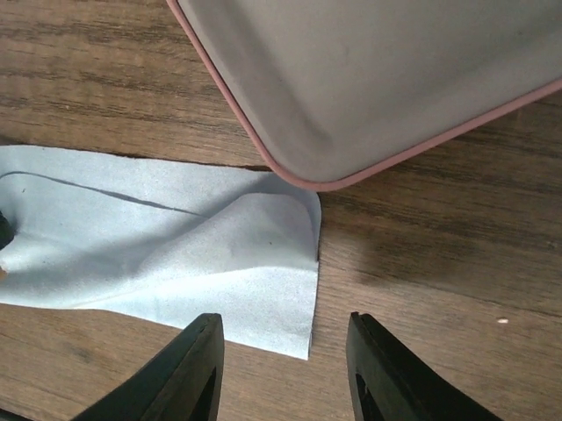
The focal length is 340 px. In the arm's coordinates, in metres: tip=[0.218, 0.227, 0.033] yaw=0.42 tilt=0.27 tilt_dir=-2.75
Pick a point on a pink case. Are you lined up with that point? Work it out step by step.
Pink case: at (342, 89)
Spot straight below the gripper: (302, 287)
Error right in the image ≈ 0.009 m
Error up in the image ≈ 0.063 m
Image right, in the arm's axes = (cos(yaw), sin(yaw)) = (cos(0.42), sin(0.42)) = (0.913, 0.408)
Image up, in the arm's axes = (-sin(yaw), cos(yaw)) = (-0.408, 0.913)
Move = error right · image right + error up · image up = 0.009 · (0.913, 0.408) + 0.063 · (-0.408, 0.913) = (-0.017, 0.061) m
Goal = tip + move = (0.218, 0.227) + (-0.017, 0.061) = (0.201, 0.288) m
Distance to move = √((-0.017)² + 0.061²) = 0.063 m
Lined up (within 0.02 m)? 0.063 ≥ 0.02, so no
